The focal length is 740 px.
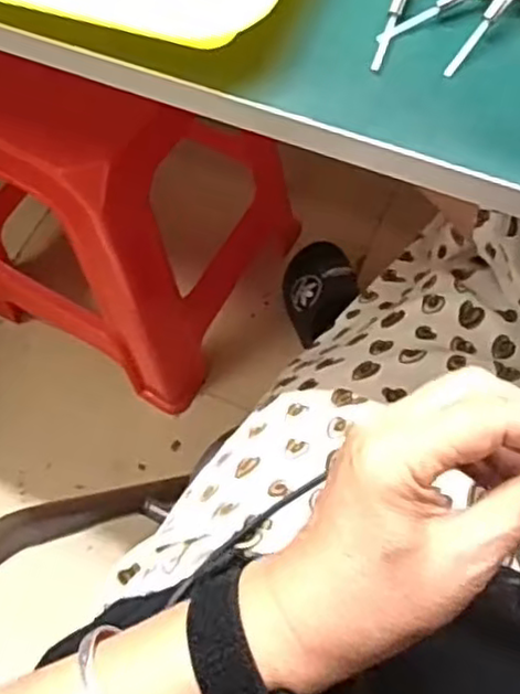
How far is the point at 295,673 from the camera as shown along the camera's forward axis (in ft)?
0.891

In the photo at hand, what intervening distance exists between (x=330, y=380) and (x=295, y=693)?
0.813 ft

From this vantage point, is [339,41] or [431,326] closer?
[339,41]

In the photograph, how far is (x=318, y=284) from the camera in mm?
1007

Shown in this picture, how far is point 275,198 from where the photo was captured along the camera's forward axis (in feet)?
3.276

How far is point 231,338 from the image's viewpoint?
1077 mm

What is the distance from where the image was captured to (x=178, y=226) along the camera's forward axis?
87.4cm

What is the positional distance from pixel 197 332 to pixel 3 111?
38.9 cm

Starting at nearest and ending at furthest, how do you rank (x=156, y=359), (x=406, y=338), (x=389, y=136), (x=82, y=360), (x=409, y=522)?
(x=409, y=522), (x=389, y=136), (x=406, y=338), (x=156, y=359), (x=82, y=360)

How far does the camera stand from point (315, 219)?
44.59 inches

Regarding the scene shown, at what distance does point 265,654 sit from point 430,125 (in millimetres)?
221

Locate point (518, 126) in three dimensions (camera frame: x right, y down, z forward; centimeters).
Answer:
(11.3, -9.7, 31.5)

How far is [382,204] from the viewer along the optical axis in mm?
1142

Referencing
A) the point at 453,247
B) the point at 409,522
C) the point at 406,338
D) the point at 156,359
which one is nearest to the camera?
the point at 409,522

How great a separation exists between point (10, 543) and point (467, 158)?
317 millimetres

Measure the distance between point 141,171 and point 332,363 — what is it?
0.977ft

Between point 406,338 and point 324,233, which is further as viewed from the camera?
point 324,233

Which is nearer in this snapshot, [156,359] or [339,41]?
[339,41]

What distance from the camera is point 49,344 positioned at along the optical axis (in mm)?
1081

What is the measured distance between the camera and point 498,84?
0.323 metres

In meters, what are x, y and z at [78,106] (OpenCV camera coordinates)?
(-0.156, -0.209, 0.617)

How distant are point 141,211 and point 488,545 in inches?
21.19

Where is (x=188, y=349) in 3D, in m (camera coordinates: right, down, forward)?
(-0.092, -0.001, 0.955)
